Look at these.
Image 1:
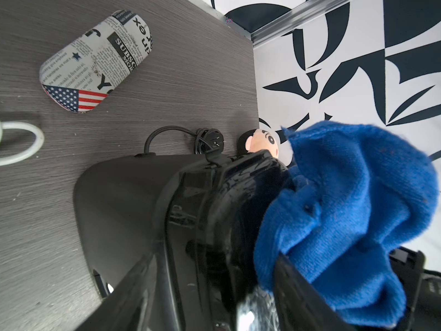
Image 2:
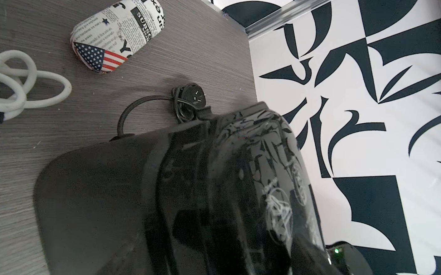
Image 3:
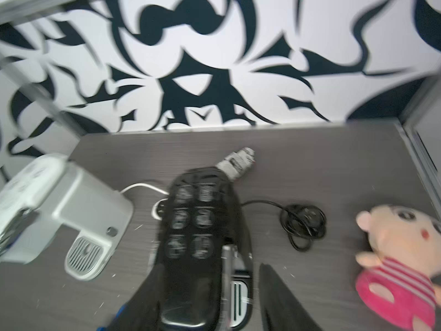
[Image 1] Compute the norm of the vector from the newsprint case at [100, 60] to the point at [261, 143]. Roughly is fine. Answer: 0.34 metres
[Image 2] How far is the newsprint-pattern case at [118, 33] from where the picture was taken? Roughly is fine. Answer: 0.27 metres
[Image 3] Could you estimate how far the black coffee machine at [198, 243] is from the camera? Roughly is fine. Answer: 0.21 metres
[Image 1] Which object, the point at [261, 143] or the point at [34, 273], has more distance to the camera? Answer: the point at [261, 143]
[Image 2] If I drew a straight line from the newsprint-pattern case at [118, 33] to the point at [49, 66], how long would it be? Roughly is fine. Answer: 0.09 metres
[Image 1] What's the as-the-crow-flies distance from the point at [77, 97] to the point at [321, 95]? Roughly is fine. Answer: 0.56 metres
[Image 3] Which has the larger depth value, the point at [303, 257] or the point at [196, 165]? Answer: the point at [196, 165]
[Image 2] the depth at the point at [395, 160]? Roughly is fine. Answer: 0.52 metres
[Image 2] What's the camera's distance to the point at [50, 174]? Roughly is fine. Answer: 0.20 metres
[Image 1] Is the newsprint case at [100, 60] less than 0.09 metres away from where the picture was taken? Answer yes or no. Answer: no
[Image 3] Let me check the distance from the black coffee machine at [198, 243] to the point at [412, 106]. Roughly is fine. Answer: 0.66 metres
